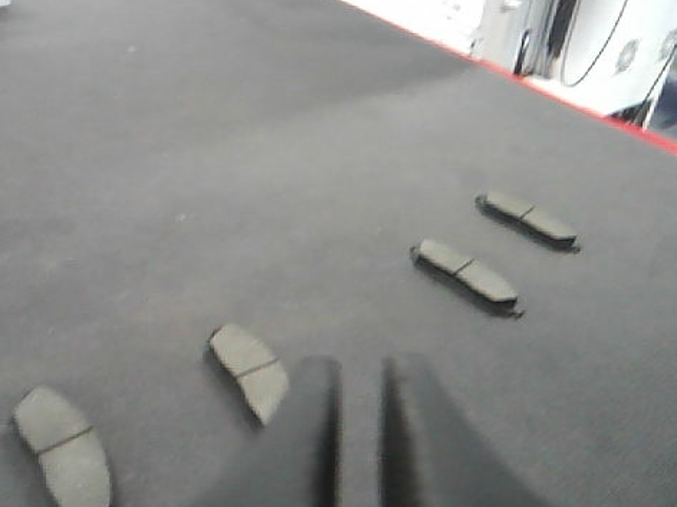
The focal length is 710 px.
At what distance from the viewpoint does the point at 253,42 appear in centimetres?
103.8

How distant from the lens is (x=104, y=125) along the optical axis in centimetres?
76.7

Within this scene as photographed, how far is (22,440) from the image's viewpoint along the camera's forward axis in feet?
1.381

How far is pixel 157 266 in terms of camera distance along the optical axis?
1.895ft

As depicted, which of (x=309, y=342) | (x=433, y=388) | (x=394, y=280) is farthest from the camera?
(x=394, y=280)

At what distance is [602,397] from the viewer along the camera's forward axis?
1.689 feet

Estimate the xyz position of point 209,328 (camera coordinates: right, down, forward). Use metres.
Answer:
(-0.095, 0.055, 0.525)

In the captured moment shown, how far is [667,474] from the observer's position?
46.6 cm

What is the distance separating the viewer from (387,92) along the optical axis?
37.16 inches

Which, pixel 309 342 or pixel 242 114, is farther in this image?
pixel 242 114

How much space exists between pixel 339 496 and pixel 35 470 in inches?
6.81

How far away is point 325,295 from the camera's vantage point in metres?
0.572

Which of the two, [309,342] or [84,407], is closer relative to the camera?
[84,407]

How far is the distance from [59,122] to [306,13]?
560 mm

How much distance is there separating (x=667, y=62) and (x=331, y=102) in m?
1.425

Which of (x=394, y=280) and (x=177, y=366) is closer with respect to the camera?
(x=177, y=366)

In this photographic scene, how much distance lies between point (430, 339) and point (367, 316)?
52 millimetres

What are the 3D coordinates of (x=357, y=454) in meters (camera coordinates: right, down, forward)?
(0.012, 0.126, 0.449)

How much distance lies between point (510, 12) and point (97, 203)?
2.403 ft

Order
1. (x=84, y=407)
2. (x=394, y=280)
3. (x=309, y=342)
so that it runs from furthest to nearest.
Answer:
(x=394, y=280), (x=309, y=342), (x=84, y=407)

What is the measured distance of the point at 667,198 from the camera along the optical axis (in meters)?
0.778

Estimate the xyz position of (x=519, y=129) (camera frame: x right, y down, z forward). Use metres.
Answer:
(0.230, -0.158, 0.892)

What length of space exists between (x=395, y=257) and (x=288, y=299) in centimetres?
11.6
